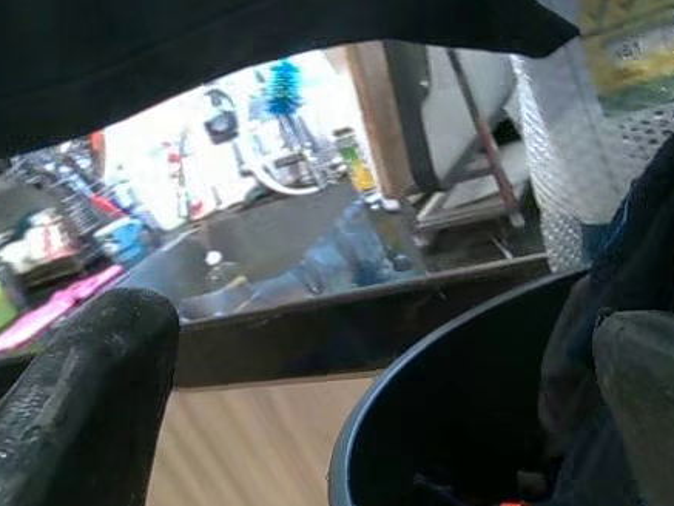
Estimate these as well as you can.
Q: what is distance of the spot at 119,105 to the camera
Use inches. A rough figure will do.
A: 10
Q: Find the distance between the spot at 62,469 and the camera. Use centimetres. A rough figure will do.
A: 6
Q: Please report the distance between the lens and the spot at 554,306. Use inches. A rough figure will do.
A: 15
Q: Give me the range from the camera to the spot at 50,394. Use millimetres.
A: 65
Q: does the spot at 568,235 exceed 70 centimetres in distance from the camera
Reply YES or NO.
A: NO
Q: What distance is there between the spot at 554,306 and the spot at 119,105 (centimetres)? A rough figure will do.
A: 28
